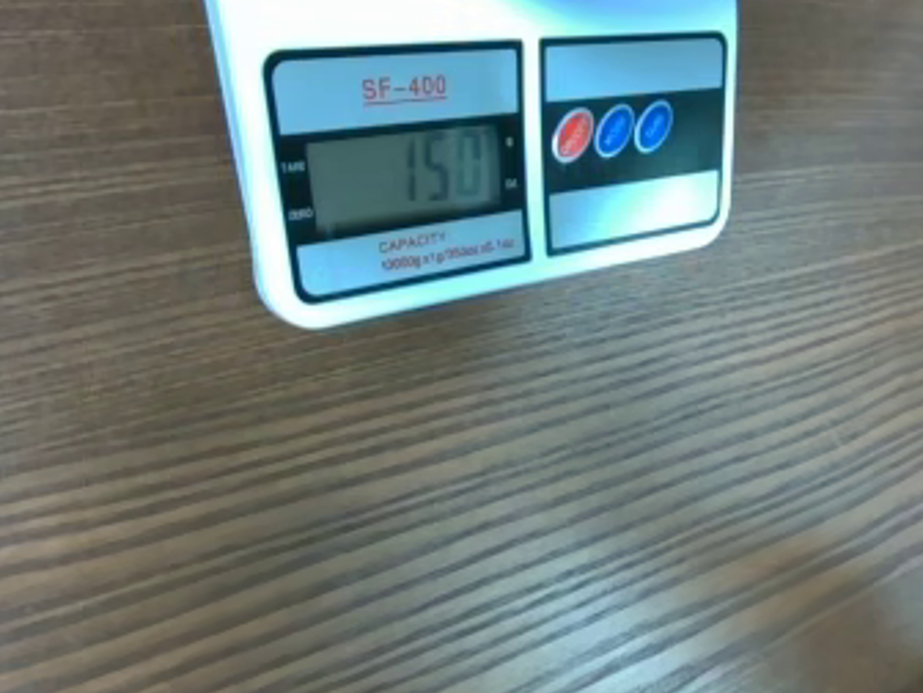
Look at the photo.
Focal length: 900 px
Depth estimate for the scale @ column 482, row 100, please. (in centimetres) 21.9 cm
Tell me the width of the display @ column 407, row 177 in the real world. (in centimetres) 2.1 cm
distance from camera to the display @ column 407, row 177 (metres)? 0.214 m
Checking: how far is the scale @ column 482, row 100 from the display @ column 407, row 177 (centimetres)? 2.7 cm
